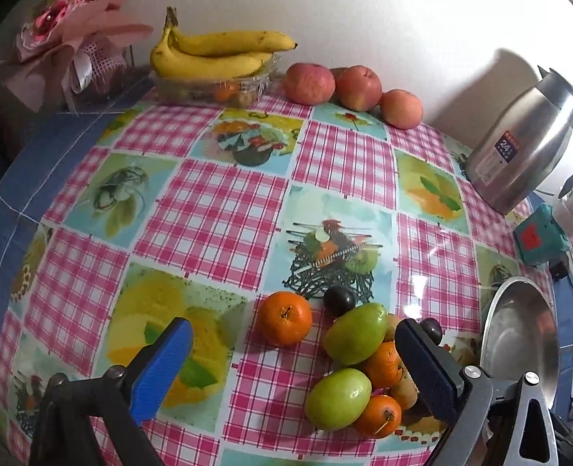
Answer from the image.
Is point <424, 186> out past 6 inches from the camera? Yes.
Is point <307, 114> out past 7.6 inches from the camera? Yes.
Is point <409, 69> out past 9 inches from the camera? Yes.
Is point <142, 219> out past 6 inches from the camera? Yes.
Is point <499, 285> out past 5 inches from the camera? Yes.
